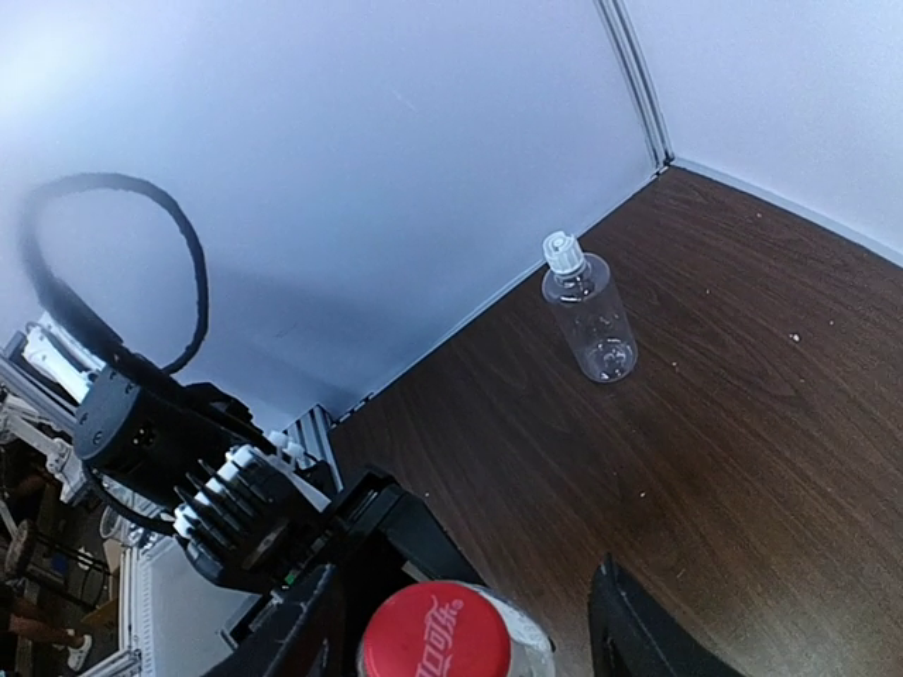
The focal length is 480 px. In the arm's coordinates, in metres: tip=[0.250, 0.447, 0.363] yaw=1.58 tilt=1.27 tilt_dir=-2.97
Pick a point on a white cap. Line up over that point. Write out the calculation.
White cap: at (562, 250)
Where the gripper would land: (466, 592)
Offset right in the picture: about 0.023 m
Offset up in the picture: about 0.319 m
Picture right, in the arm's axes = (cos(yaw), sin(yaw)) = (cos(1.58), sin(1.58)) = (-0.009, 1.000)
Picture up, in the arm's axes = (-sin(yaw), cos(yaw)) = (-1.000, -0.009)
Move = offset right * picture right + offset up * picture up = 0.023 * (-0.009, 1.000) + 0.319 * (-1.000, -0.009) = (-0.319, 0.020) m
Target = tip + move = (0.250, 0.447) + (-0.319, 0.020) = (-0.069, 0.467) m
Length of the move = sqrt((-0.319)^2 + 0.020^2) = 0.320 m
Already lined up (within 0.02 m)? 0.320 >= 0.02, so no
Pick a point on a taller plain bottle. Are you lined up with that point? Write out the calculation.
Taller plain bottle: at (582, 295)
Where the gripper would land: (466, 592)
Offset right in the picture: about 0.023 m
Offset up in the picture: about 0.309 m
Picture right, in the arm's axes = (cos(yaw), sin(yaw)) = (cos(1.58), sin(1.58)) = (-0.009, 1.000)
Picture up, in the arm's axes = (-sin(yaw), cos(yaw)) = (-1.000, -0.009)
Move = offset right * picture right + offset up * picture up = 0.023 * (-0.009, 1.000) + 0.309 * (-1.000, -0.009) = (-0.309, 0.020) m
Target = tip + move = (0.250, 0.447) + (-0.309, 0.020) = (-0.059, 0.467) m
Length of the move = sqrt((-0.309)^2 + 0.020^2) = 0.310 m
Lined up (within 0.02 m)? 0.310 >= 0.02, so no
